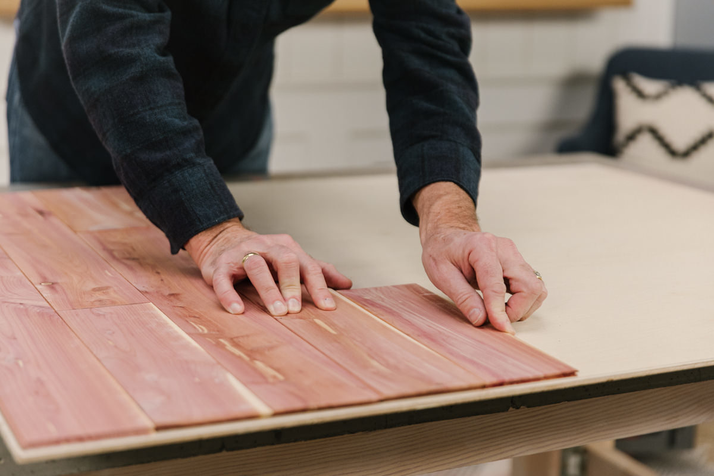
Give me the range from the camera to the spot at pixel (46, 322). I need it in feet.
The spot at pixel (46, 322) sits about 3.9 ft away.
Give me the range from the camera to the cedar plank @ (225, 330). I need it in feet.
The cedar plank @ (225, 330) sits about 3.9 ft away.
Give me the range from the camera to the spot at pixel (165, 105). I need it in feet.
The spot at pixel (165, 105) sits about 4.4 ft away.
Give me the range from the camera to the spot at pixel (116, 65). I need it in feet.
The spot at pixel (116, 65) sits about 4.4 ft away.
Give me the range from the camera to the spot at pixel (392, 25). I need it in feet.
The spot at pixel (392, 25) sits about 5.4 ft away.
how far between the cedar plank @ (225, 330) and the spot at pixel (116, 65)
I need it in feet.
I get 1.1 ft.
